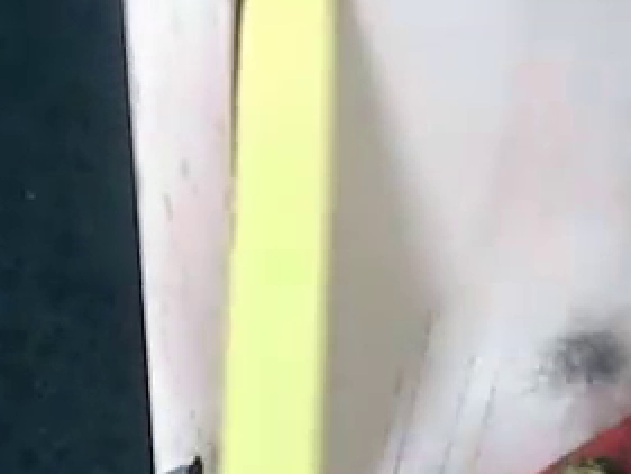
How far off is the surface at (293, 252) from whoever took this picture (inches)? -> Estimated at 3.9 in.
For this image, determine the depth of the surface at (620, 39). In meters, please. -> Its depth is about 0.103 m.
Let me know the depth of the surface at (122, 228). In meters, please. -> Somewhere near 0.115 m.
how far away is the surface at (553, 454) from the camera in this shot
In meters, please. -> It's about 0.127 m away.
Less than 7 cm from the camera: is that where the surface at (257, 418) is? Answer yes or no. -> No.
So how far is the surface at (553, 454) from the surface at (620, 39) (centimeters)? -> 5.2 cm
